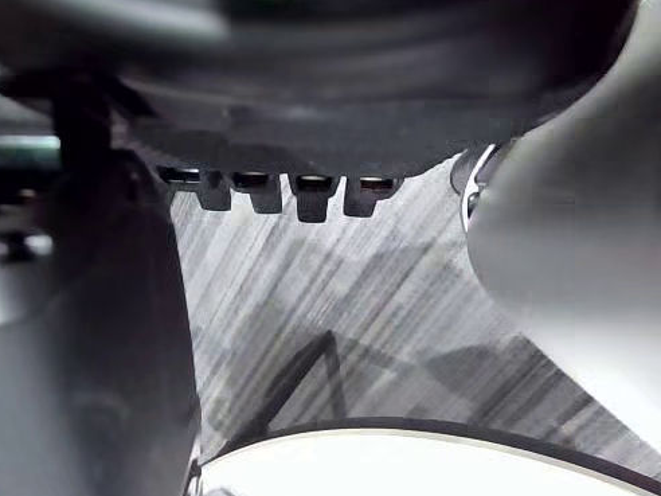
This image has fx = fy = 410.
**Question:** In this picture, how far from the camera is the point at column 466, row 289? Report lengths in cm.
**Answer:** It's about 69.1 cm away.

**Question:** In this picture, how far from the camera is the point at column 374, row 256? Report lengths in cm.
**Answer:** It's about 72.6 cm away.

**Question:** In this picture, how far from the camera is the point at column 376, row 248? Report lengths in cm.
**Answer:** It's about 72.2 cm away.

**Question:** In this picture, how far from the camera is the point at column 247, row 61? Report lengths in cm.
**Answer:** It's about 4.9 cm away.

